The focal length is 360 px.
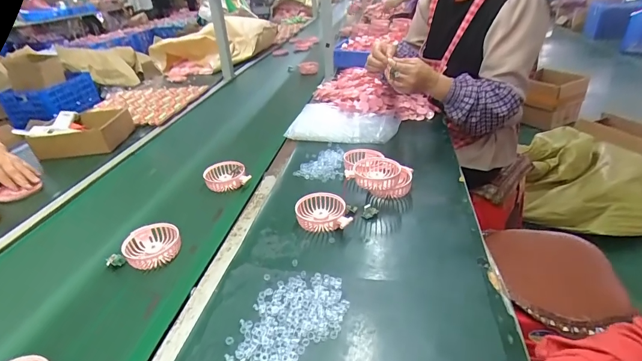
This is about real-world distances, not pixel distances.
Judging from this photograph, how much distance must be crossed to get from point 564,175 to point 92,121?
1887 millimetres

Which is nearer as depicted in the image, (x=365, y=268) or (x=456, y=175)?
(x=365, y=268)

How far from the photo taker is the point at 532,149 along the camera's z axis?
1.69 meters

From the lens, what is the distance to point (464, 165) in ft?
3.54

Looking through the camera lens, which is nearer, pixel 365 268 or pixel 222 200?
pixel 365 268

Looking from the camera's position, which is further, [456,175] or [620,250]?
[620,250]

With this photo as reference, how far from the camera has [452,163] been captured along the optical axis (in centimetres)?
80.9

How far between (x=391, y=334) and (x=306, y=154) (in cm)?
51.0

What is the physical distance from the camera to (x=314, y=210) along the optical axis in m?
0.67

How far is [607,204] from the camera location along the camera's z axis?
5.092 feet

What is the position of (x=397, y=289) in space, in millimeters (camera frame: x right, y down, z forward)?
(108, 154, 511)

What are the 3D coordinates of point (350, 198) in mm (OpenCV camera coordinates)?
(64, 39, 774)

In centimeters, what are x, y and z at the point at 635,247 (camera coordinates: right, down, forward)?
(132.7, 28.3, 152.1)

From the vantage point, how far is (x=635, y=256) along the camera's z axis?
1515 millimetres

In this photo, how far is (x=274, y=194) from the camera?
0.73 m

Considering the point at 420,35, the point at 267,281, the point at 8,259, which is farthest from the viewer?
the point at 420,35

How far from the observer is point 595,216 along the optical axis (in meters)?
1.55

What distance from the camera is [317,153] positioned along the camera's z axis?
34.79 inches

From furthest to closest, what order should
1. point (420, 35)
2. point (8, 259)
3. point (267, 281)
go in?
point (420, 35) → point (8, 259) → point (267, 281)

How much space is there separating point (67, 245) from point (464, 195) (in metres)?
0.77

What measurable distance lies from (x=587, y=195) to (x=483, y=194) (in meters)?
0.77

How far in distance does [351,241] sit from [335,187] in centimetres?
19.9

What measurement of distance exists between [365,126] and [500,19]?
16.20 inches
